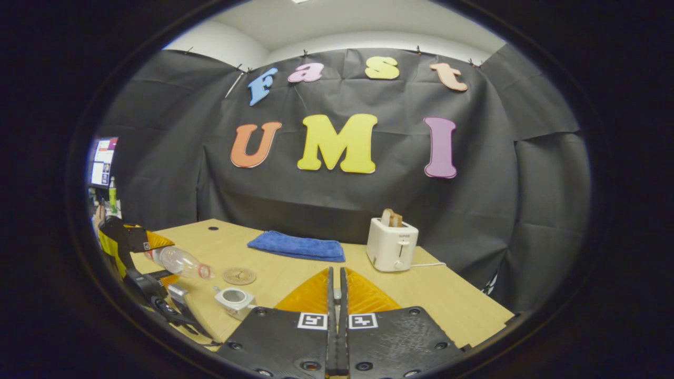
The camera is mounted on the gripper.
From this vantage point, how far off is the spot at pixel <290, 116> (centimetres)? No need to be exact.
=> Estimated at 78cm.
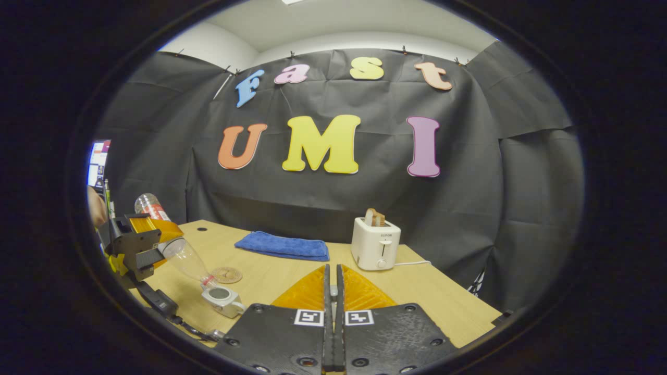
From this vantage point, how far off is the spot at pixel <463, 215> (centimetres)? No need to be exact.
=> Estimated at 59cm.
